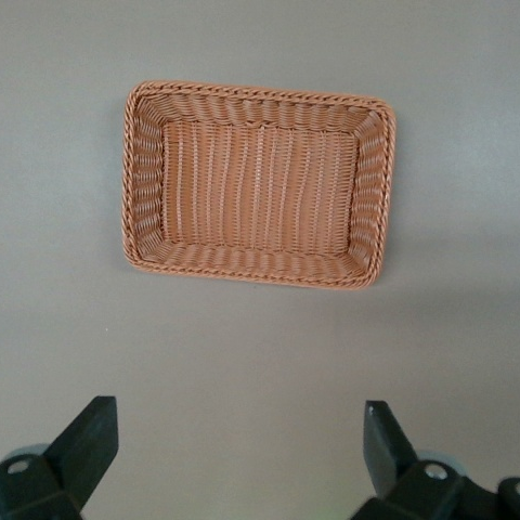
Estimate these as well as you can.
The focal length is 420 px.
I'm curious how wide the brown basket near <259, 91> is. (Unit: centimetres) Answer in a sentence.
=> The brown basket near <259, 91> is approximately 24.7 centimetres in width.
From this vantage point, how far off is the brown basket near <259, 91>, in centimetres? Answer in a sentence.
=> In camera coordinates, the brown basket near <259, 91> has a depth of 52.7 centimetres.
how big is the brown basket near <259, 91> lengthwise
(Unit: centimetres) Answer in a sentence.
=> The maximum extent of the brown basket near <259, 91> is roughly 34.8 centimetres.
